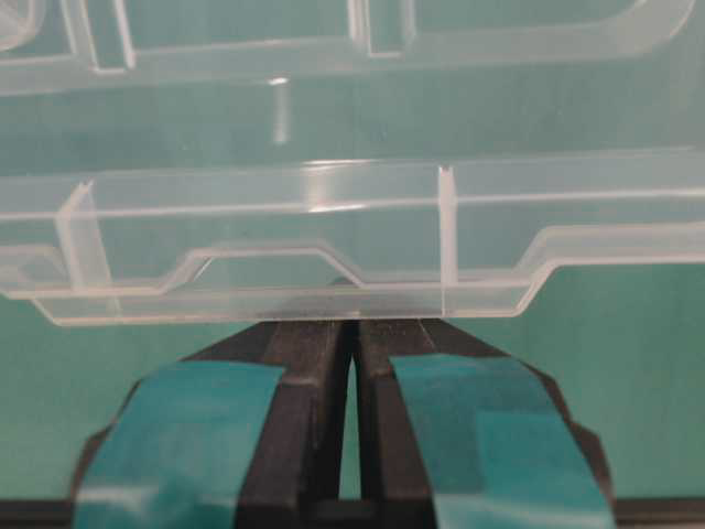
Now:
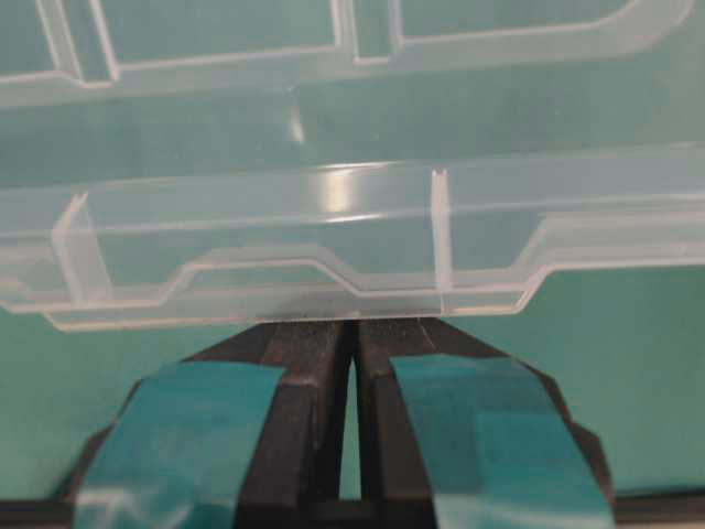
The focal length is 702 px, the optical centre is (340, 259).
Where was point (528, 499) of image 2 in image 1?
on the gripper
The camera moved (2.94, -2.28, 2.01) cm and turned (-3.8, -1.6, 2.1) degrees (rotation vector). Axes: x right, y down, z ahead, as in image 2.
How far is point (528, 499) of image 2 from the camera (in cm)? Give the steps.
In image 1: it moves with the camera, so can't triangulate
Depth by eye ≈ 6.4 cm
